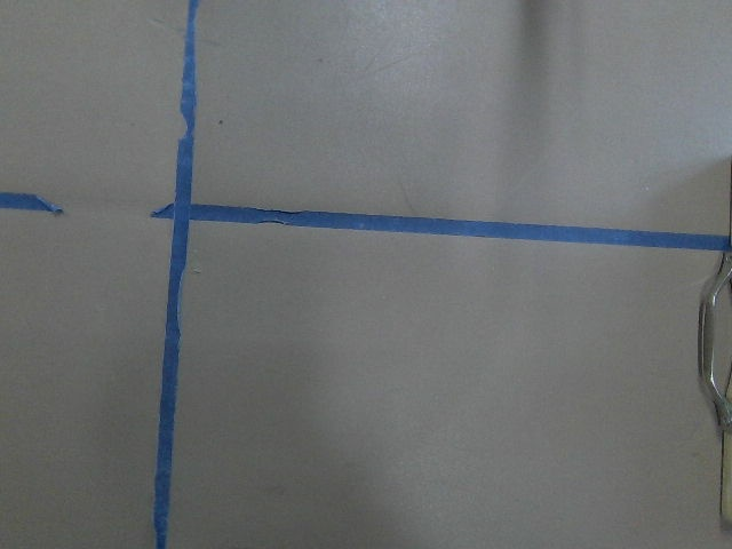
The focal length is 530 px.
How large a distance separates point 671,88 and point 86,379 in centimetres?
41.7

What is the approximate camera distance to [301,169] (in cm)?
33.4

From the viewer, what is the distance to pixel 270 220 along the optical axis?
33.3 cm

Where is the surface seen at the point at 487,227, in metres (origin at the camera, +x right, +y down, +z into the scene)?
(0.077, -0.029, 0.338)

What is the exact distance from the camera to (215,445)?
1.081 feet

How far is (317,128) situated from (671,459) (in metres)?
0.31

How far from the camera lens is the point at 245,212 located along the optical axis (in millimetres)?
332

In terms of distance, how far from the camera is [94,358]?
12.89 inches

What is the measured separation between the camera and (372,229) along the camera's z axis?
335mm

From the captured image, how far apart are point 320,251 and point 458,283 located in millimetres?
90

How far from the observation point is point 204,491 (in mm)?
329

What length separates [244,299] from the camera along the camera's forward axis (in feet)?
1.09

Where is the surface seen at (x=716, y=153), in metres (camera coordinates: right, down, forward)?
(0.228, -0.078, 0.345)

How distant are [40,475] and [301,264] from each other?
0.677 ft

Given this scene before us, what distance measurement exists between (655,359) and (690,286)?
0.05 meters

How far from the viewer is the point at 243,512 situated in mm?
329

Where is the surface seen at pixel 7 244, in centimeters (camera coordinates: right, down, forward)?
(-22.3, -1.8, 32.6)

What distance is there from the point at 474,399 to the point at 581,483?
88mm
